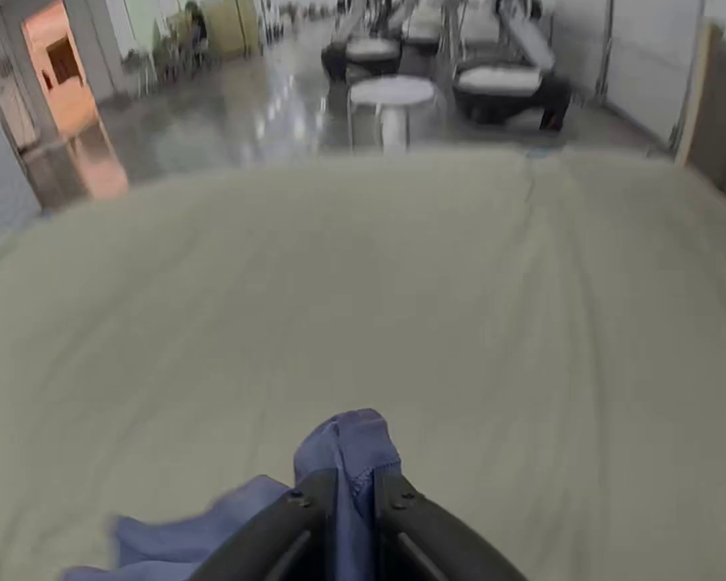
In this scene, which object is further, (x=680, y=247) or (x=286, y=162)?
(x=286, y=162)

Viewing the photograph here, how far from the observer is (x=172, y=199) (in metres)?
0.72

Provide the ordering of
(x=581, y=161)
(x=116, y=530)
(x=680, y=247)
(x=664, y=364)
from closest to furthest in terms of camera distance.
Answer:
(x=116, y=530), (x=664, y=364), (x=680, y=247), (x=581, y=161)

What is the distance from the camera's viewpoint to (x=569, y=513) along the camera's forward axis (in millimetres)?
245

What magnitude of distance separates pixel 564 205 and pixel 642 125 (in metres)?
2.48

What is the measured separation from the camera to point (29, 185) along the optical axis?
1997mm

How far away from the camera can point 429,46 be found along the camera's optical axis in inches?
154.93

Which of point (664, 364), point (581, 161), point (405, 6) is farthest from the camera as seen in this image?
point (405, 6)

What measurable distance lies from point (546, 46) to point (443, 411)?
2422 millimetres

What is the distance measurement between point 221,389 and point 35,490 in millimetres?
258

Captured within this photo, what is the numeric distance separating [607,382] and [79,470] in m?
0.56

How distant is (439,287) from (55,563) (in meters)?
0.52

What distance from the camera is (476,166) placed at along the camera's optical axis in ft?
2.29

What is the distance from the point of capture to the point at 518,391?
1.103 ft

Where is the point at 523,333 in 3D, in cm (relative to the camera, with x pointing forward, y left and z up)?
(38.7, -17.4, -4.4)

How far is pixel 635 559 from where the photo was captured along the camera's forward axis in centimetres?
20.2

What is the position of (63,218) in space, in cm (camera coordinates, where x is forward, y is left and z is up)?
(78.1, 77.4, 20.2)

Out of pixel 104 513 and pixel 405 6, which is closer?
pixel 104 513

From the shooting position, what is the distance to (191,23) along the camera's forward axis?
5449mm

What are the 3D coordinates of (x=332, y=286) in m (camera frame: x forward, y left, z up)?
(0.468, 0.038, 0.005)

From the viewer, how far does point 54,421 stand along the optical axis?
0.34m

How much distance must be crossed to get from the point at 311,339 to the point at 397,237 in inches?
8.16

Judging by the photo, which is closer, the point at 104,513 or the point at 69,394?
the point at 104,513
